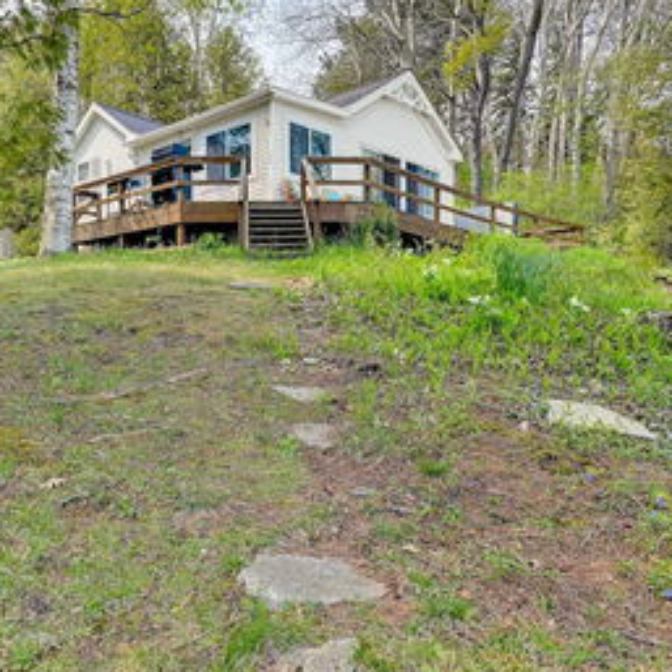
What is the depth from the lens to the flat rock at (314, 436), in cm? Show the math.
Opposite edges: (290, 434), (338, 436)
Actual span across the line of sight: about 24.8 cm
Span in the image = sqrt((338 - 290)^2 + (436 - 434)^2) = 48 px
Focal length: about 590 px
Depth = focal length * actual span / span in the image = 590 * 24.8 / 48 = 304.8 cm
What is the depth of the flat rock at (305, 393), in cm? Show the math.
Opposite edges: (274, 390), (329, 394)
Actual span across the line of sight: about 34.3 cm
Span in the image = sqrt((329 - 274)^2 + (394 - 390)^2) = 55 px
Depth = focal length * actual span / span in the image = 590 * 34.3 / 55 = 367.9 cm
